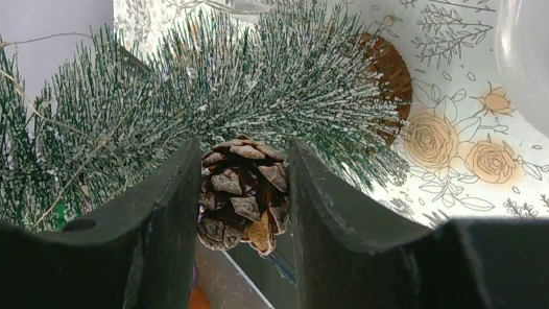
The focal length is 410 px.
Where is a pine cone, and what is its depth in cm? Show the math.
Pixel: (244, 200)
Edges: (241, 242), (249, 138)
Size in pixels = √((249 − 241)² + (242 − 138)²) = 104 px
Real size ≈ 3.5 cm
Distance from the camera = focal length × real size / size in pixels = 410 × 3.5 / 104 = 13.8 cm
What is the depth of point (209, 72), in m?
0.209
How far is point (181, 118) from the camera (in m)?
0.206
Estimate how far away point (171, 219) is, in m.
0.077
